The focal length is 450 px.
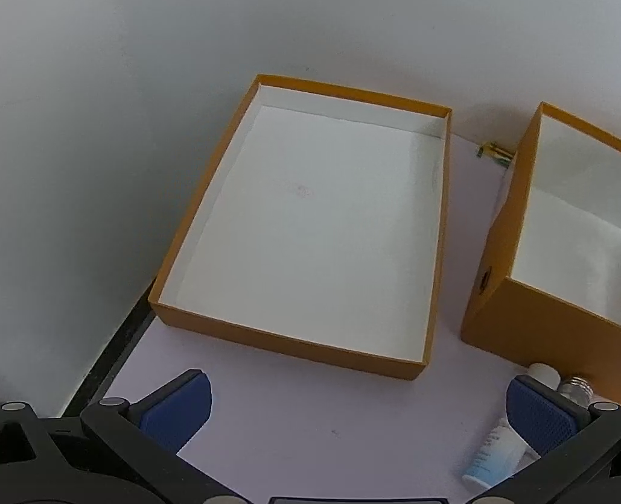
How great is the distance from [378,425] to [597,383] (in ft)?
0.69

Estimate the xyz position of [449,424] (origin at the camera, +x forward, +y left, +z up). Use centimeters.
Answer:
(35.7, -11.6, -14.9)

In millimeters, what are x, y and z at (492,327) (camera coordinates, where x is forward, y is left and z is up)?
(357, -152, -64)

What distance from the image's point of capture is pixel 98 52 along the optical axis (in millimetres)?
632

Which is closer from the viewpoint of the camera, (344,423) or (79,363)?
(344,423)

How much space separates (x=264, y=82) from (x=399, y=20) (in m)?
0.18

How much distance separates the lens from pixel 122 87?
731mm

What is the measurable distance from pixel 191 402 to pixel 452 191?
43.7cm

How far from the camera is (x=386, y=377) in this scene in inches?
15.07

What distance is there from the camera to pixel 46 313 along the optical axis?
0.82 metres

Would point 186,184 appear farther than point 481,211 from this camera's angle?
Yes

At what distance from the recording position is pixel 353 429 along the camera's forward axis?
0.36 metres

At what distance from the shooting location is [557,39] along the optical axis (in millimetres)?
392

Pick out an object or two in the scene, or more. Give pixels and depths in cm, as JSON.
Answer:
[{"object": "bench", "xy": [314, 421], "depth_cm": 36.1}, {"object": "deeper orange box", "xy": [501, 319], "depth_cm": 34.1}]

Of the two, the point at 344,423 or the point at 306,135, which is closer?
the point at 344,423

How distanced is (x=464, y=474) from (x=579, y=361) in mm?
140

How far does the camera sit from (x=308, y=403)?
369 mm

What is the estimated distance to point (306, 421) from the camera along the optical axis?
36.1 centimetres
